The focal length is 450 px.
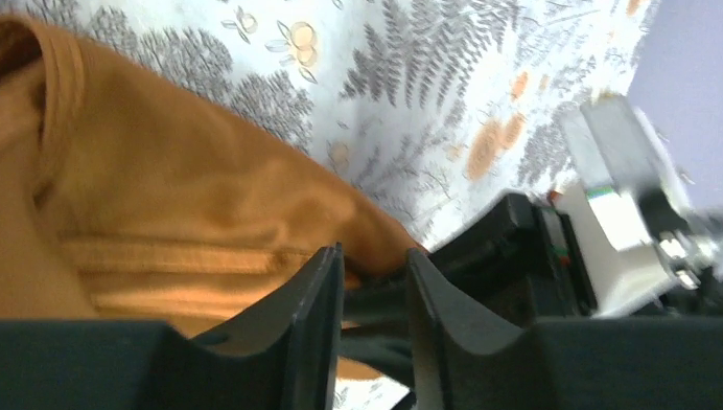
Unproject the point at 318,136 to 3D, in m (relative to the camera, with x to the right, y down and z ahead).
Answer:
(-0.019, -0.030, 0.199)

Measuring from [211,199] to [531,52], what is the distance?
0.264 meters

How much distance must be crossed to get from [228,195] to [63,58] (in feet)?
0.221

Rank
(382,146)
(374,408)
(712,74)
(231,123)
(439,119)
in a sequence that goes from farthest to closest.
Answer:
(712,74), (374,408), (439,119), (382,146), (231,123)

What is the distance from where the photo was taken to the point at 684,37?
0.553m

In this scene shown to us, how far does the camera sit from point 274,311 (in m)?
0.090

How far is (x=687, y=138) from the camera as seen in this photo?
59.2 centimetres

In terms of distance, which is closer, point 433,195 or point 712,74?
point 433,195

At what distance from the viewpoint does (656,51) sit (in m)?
0.579

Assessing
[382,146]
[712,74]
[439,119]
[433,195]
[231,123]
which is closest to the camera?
[231,123]

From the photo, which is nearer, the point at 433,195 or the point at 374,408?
the point at 433,195

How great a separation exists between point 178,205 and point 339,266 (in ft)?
0.178

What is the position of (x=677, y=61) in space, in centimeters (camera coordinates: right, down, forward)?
(41.7, -18.9, 56.7)

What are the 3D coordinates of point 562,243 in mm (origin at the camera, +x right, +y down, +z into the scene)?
(85, 16, 186)

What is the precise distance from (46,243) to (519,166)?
361 mm

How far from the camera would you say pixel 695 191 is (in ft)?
2.000

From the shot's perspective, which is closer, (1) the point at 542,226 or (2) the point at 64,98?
(2) the point at 64,98

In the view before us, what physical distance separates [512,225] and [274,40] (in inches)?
4.67

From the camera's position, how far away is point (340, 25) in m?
0.181

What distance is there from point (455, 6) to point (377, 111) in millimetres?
72

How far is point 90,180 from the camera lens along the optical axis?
0.118 metres

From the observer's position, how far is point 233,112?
0.493ft

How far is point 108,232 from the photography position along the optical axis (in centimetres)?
13.0
